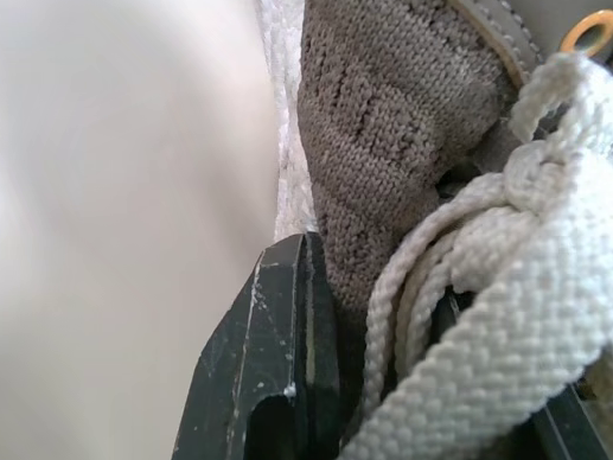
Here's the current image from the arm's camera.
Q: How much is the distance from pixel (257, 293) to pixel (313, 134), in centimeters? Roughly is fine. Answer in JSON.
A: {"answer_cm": 3}
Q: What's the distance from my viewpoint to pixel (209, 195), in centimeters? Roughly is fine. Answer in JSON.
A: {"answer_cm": 26}
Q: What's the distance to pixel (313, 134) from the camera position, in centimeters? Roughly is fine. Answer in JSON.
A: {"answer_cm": 8}
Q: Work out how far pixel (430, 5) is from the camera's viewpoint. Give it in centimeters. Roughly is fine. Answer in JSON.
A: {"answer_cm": 6}
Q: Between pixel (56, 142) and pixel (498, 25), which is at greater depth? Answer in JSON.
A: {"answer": "pixel (56, 142)"}
